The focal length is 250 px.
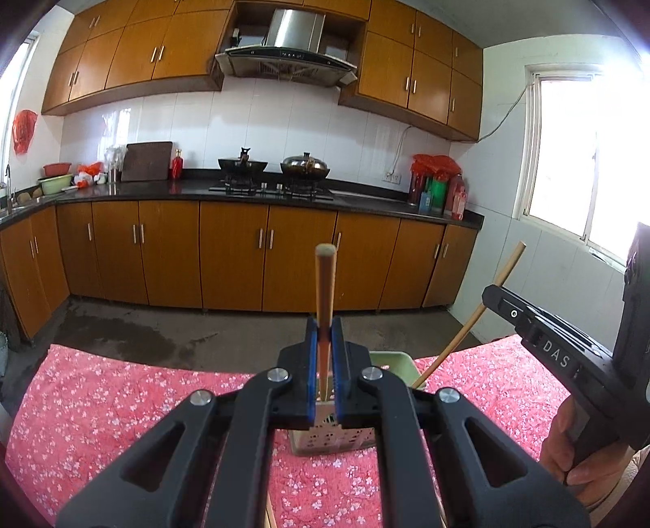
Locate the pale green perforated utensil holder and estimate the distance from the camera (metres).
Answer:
(333, 439), 0.249 metres

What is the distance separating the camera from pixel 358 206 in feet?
4.652

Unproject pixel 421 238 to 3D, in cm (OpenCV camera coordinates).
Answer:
(66.4, -18.2, 159.0)

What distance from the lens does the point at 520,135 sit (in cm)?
119.2

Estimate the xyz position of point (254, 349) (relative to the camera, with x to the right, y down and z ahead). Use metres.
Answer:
(-0.380, 0.463, 1.289)

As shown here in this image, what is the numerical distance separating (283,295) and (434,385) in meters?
1.207

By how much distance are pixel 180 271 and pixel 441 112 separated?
81.94 inches

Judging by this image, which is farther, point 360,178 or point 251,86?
point 360,178

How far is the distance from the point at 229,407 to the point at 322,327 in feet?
0.191

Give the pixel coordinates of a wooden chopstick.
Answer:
[325,284]

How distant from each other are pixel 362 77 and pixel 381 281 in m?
1.378

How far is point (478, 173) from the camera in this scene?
5.456ft

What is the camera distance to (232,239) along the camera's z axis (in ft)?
4.273

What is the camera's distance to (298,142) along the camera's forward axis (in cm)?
169.3

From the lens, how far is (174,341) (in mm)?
1191

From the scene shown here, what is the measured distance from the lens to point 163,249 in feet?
3.988

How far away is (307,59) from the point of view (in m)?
1.089

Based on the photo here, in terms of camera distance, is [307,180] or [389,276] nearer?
[307,180]

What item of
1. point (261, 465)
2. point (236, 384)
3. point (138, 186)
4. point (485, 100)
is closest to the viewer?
point (261, 465)

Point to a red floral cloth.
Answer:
(122, 398)
